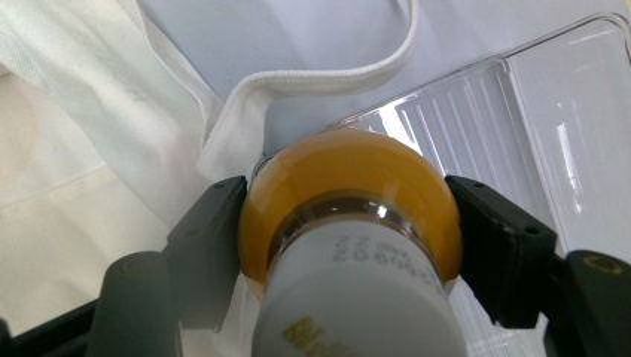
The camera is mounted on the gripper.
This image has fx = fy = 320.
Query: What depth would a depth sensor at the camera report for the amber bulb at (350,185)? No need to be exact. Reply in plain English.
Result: It's about 8cm away.
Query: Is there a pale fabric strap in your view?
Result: Yes, a pale fabric strap curves across the top of the view.
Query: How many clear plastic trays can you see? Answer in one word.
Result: One
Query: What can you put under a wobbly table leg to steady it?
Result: A folded piece of cardboard.
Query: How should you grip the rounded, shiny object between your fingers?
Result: Gently but securely, without squeezing hard.
